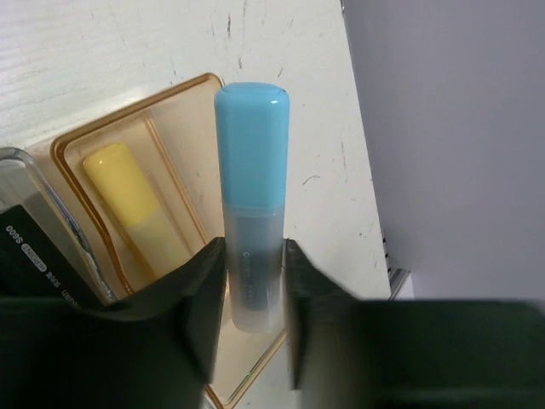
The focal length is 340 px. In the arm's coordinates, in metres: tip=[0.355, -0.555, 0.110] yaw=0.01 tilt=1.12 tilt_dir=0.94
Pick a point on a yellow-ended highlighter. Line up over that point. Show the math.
Yellow-ended highlighter: at (112, 169)
Where the gripper would land: (157, 229)
Error right in the picture: about -0.031 m
Error up in the picture: about 0.034 m
Picture right, in the arm's axes = (cos(yaw), sin(yaw)) = (cos(0.01), sin(0.01)) = (1.000, 0.010)
Picture up, in the arm's axes = (-sin(yaw), cos(yaw)) = (-0.010, 1.000)
Move = error right * picture right + error up * picture up = -0.031 * (1.000, 0.010) + 0.034 * (-0.010, 1.000) = (-0.031, 0.034) m
Target = tip + move = (0.355, -0.555) + (-0.031, 0.034) = (0.324, -0.521) m
Distance to move = sqrt((-0.031)^2 + 0.034^2) = 0.046 m
Already lined up (within 0.02 m)? 0.046 >= 0.02, so no
